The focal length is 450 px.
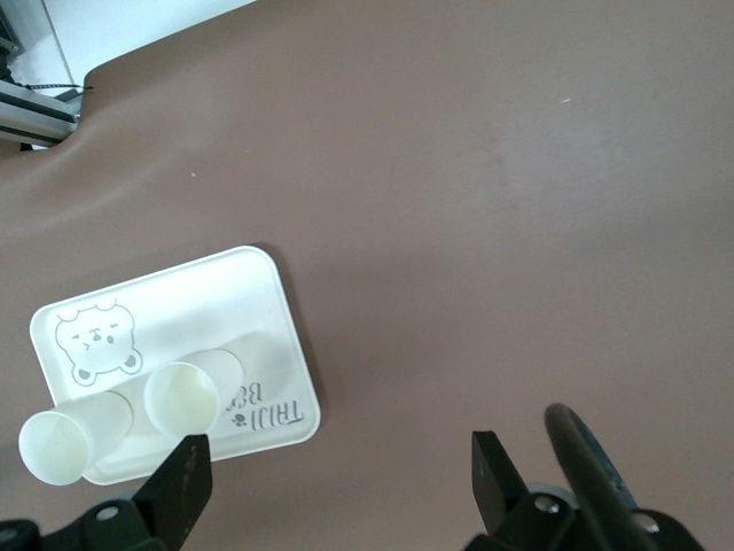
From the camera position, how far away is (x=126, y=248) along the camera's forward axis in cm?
49.6

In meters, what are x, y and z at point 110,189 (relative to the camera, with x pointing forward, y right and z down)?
(0.490, -0.288, -0.097)

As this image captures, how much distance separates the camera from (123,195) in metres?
0.489

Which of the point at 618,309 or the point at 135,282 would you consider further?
the point at 135,282

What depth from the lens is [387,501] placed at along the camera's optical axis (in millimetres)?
489

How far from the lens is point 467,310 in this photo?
45.5 centimetres

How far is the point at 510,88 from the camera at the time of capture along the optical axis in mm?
425

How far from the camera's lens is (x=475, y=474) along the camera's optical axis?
0.463 feet

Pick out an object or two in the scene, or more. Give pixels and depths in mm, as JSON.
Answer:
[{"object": "tray", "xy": [205, 300], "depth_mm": 488}]

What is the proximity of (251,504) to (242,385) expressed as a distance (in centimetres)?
14.5

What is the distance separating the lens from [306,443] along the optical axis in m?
0.495

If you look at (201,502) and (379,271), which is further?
(379,271)

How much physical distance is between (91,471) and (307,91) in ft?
1.675

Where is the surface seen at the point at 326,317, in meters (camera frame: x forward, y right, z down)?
(0.475, -0.046, 0.043)

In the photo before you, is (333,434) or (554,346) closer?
(554,346)

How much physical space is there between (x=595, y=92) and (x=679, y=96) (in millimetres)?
74

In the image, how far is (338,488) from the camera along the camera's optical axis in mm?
495

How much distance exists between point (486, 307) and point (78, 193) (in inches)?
18.36
